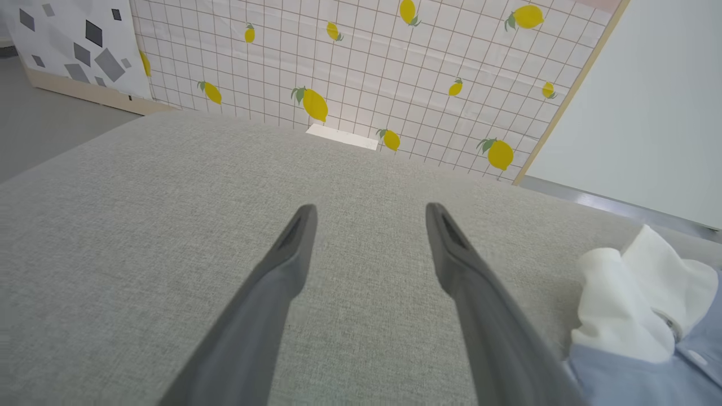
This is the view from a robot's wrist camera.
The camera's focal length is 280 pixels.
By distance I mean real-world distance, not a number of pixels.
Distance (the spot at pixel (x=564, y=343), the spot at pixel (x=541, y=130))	0.769 m.
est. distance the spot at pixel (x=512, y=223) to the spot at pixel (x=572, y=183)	1.013 m.
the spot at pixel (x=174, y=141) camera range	0.302 m.
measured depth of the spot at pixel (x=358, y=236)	0.225 m.
